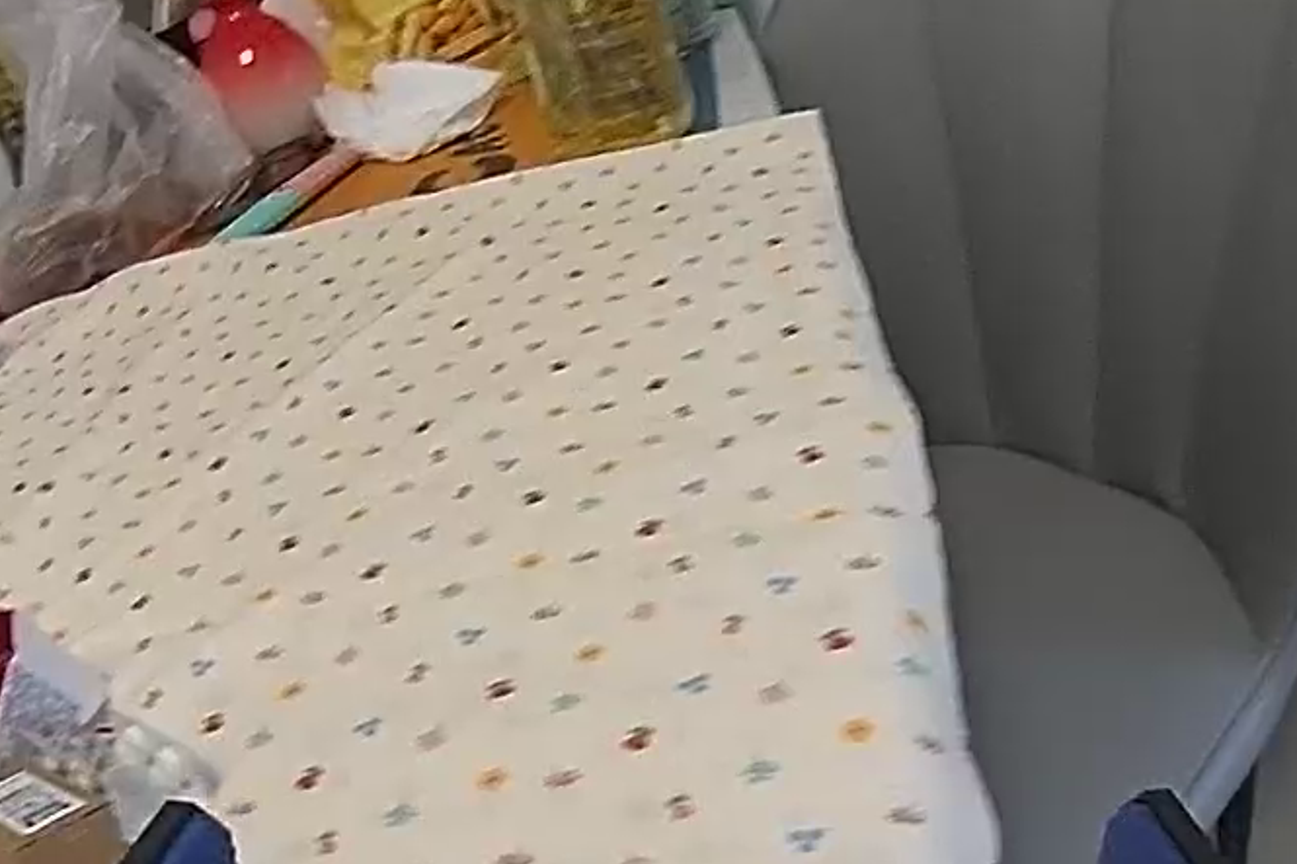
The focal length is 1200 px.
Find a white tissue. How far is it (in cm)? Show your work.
Location: (404, 108)
Edges: (334, 137), (494, 71)
Span in pixels = √((494 − 334)² + (137 − 71)²) = 173 px
Real span ≈ 12.4 cm
Distance = focal length × real span / span in pixels = 1200 × 12.4 / 173 = 86.0 cm
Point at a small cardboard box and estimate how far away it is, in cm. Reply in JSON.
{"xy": [36, 839], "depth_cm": 24.3}
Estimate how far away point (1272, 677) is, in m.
0.618
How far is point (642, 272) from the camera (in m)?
0.515
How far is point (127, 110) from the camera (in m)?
0.732
